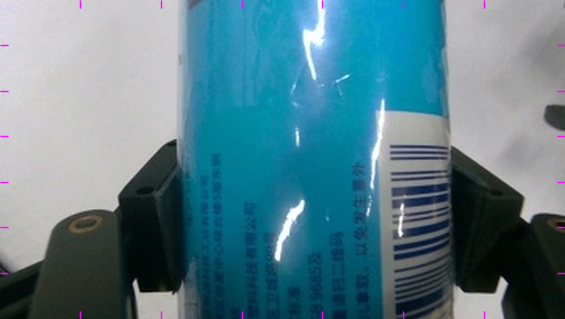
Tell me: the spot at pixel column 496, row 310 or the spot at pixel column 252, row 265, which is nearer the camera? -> The spot at pixel column 252, row 265.
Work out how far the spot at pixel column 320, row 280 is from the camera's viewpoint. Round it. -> 6 cm.
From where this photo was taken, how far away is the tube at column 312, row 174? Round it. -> 6 cm.
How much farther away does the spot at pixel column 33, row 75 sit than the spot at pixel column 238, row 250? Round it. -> 14 cm.
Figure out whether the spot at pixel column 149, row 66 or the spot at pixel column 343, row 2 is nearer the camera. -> The spot at pixel column 343, row 2.
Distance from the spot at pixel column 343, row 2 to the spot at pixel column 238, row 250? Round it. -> 5 cm.
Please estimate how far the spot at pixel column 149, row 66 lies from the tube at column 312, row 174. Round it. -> 19 cm.
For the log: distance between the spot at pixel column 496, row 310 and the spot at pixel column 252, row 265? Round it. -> 23 cm.
